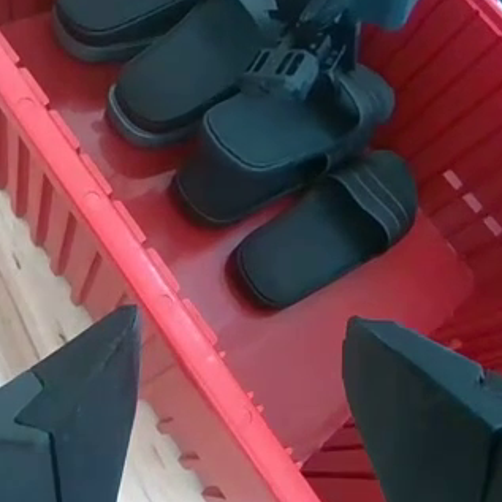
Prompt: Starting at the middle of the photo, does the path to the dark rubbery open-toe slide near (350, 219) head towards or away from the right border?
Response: Towards.

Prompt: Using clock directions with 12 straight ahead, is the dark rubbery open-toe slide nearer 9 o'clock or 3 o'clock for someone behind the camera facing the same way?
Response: 3 o'clock.

